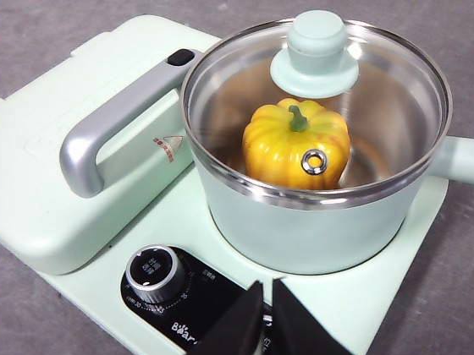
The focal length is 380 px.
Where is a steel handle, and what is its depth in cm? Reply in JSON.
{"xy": [94, 144], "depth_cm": 24.4}
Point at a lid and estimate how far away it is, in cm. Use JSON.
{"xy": [316, 110], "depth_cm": 28.0}
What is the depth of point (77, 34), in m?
0.562
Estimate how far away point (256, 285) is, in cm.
11.7
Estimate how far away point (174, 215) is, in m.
0.292
